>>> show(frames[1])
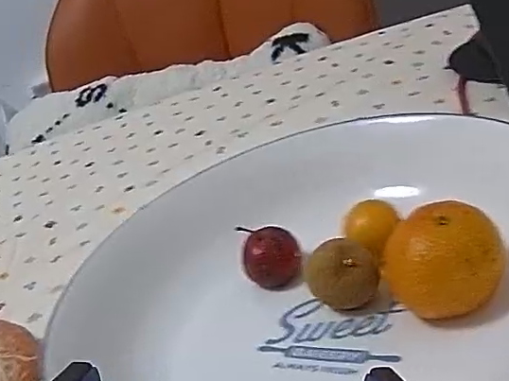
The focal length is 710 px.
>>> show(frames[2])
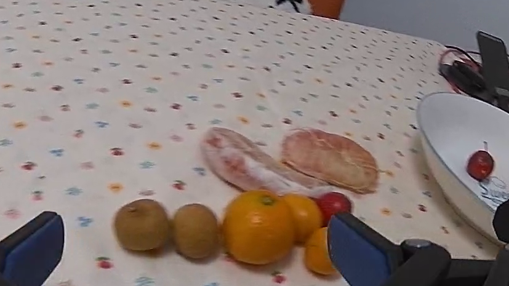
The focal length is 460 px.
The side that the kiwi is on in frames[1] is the right.
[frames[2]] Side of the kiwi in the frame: left.
